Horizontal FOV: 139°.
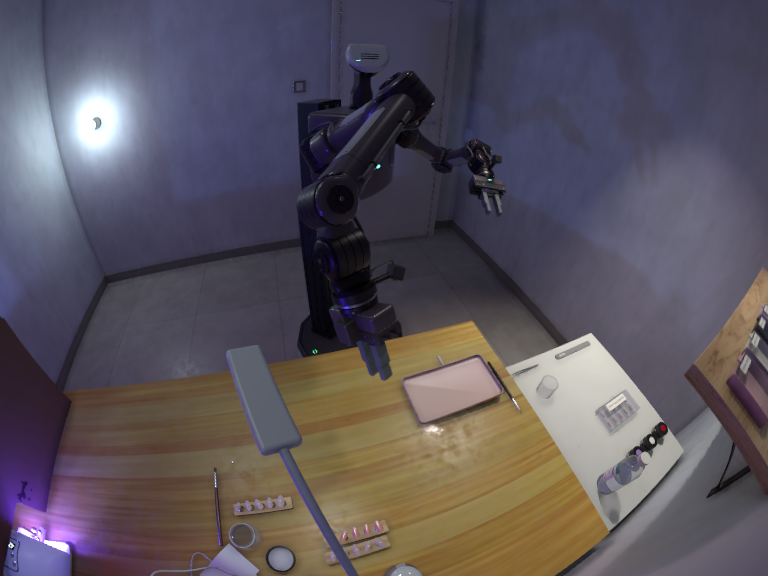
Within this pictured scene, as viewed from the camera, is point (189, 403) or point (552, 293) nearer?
point (189, 403)

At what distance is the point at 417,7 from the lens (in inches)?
61.03

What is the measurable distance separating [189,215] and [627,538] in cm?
282.8

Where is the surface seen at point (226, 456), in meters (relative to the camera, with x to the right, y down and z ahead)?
(-0.335, 0.358, 0.550)

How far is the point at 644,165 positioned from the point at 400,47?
1680 millimetres

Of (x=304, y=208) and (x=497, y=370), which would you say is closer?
(x=304, y=208)

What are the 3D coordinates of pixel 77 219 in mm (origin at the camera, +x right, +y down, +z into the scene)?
(-2440, -545, 1634)

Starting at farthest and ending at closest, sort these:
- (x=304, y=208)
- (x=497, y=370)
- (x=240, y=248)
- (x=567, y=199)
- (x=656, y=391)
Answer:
1. (x=240, y=248)
2. (x=567, y=199)
3. (x=656, y=391)
4. (x=497, y=370)
5. (x=304, y=208)

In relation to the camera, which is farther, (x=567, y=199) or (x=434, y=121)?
(x=434, y=121)

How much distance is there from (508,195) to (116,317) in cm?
306.0

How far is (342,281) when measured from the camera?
0.450m

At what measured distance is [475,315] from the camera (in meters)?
2.027

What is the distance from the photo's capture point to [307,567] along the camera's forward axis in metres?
0.395

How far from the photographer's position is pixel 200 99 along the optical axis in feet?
5.272

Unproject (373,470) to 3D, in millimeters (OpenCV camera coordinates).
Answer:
(-21, 366, 563)

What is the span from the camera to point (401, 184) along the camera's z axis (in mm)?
2421

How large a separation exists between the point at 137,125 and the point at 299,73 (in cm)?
120.2

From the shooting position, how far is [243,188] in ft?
6.958

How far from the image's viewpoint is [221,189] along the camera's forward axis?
2.060 m

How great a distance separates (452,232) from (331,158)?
2.339 meters

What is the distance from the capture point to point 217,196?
2.080 metres

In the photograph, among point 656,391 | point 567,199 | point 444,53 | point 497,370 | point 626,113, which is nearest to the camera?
point 497,370

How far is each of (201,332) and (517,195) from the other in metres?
2.290
